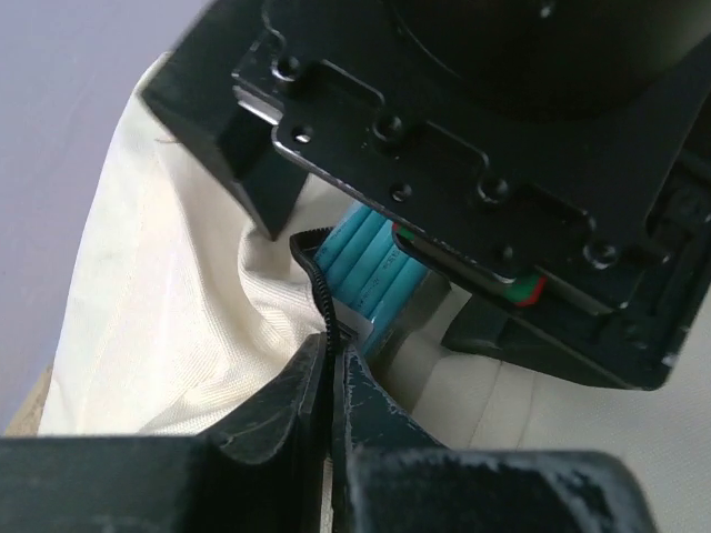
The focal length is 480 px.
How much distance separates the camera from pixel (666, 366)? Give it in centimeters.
9.4 centimeters

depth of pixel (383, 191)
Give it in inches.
3.4 inches

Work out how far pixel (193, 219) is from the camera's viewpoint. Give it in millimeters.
204 millimeters

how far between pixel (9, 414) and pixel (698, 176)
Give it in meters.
0.546 meters

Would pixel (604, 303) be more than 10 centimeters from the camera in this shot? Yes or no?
no

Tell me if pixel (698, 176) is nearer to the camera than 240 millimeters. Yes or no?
yes

